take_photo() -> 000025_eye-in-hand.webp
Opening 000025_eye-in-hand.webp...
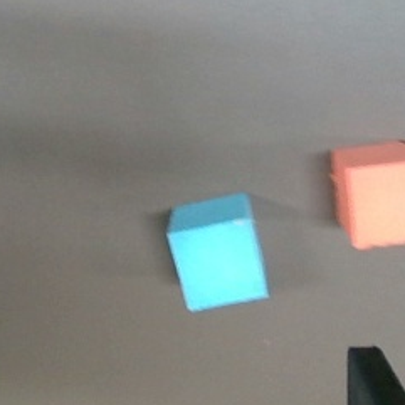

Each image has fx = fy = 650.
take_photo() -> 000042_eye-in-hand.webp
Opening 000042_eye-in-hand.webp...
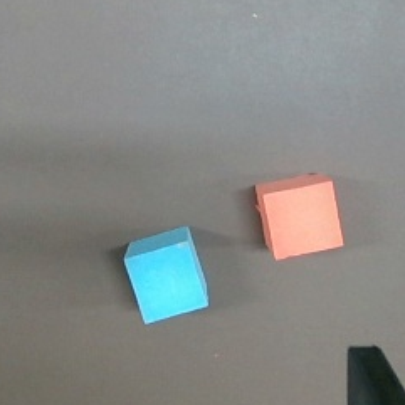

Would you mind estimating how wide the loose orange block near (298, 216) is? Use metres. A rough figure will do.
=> ~0.07 m
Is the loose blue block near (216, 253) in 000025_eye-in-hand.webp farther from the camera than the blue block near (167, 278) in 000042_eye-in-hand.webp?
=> nope
